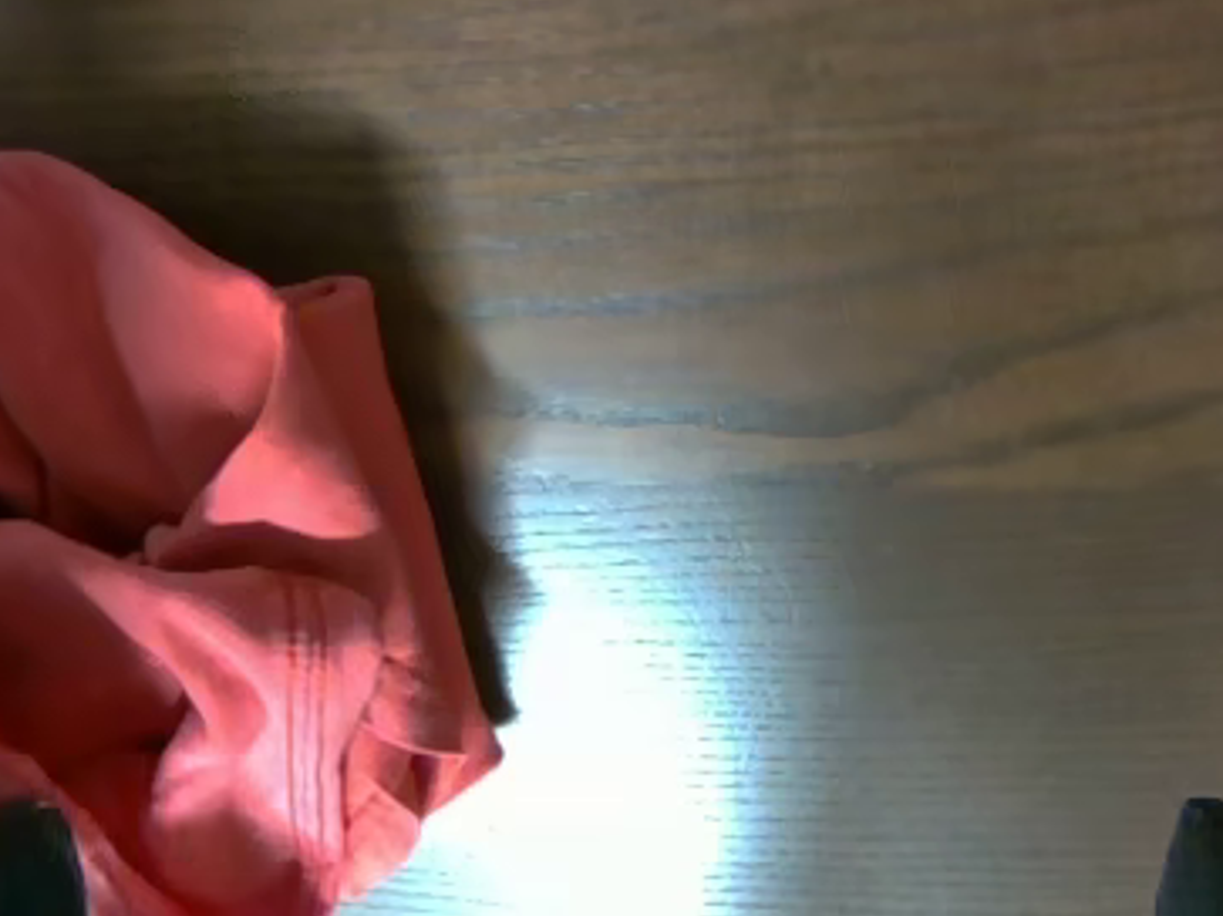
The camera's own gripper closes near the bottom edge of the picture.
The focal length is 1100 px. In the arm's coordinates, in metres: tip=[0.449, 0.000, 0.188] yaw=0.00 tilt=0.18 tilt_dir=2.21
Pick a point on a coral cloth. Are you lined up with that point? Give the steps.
Coral cloth: pixel (21, 543)
Where the gripper would land: (699, 411)
Gap right in the picture: about -0.151 m
Gap up in the picture: about -0.021 m
Picture right, in the arm's axes = (cos(yaw), sin(yaw)) = (cos(0.00), sin(0.00)) = (1.000, 0.000)
Picture up, in the arm's axes = (-sin(yaw), cos(yaw)) = (0.000, 1.000)
Move = gap right * picture right + gap up * picture up = -0.151 * (1.000, 0.000) + (-0.021) * (0.000, 1.000) = (-0.151, -0.021) m
New position = tip + move = (0.449, 0.000) + (-0.151, -0.021) = (0.298, -0.021) m
Distance to move = sqrt((-0.151)^2 + (-0.021)^2) = 0.152 m
Lined up (within 0.02 m)? 0.152 >= 0.02, so no
